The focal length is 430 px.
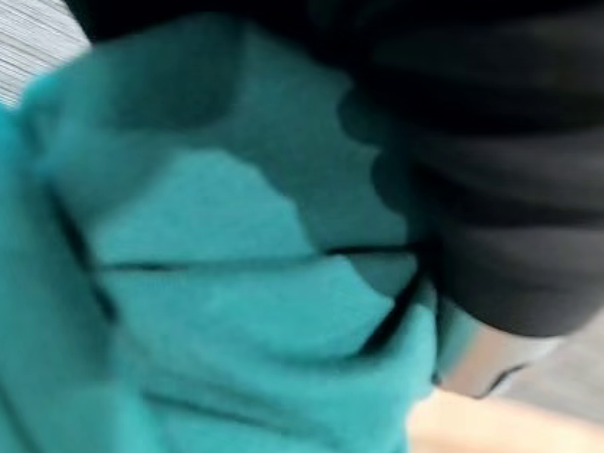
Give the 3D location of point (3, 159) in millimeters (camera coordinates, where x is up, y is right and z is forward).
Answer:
(10, -44, 65)

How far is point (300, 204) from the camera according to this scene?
0.067 meters

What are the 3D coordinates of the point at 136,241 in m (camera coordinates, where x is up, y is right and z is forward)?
(-0.002, -0.024, 0.063)

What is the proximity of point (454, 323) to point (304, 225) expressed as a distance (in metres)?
0.030

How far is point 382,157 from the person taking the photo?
0.217ft

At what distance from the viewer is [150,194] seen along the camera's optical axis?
62mm

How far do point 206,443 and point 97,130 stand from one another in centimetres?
4.9

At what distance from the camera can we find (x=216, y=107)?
2.49 inches

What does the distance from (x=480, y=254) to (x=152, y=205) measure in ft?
0.155

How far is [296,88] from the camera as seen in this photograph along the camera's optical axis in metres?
0.063

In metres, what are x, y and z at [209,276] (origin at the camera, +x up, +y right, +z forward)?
(-0.007, -0.014, 0.063)

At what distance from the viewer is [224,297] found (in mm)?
62

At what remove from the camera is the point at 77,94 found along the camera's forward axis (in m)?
0.064

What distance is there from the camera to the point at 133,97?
6.5 cm

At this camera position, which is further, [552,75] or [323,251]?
[323,251]

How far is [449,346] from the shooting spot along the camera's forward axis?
0.074 meters

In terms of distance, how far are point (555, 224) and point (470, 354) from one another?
2.9 cm
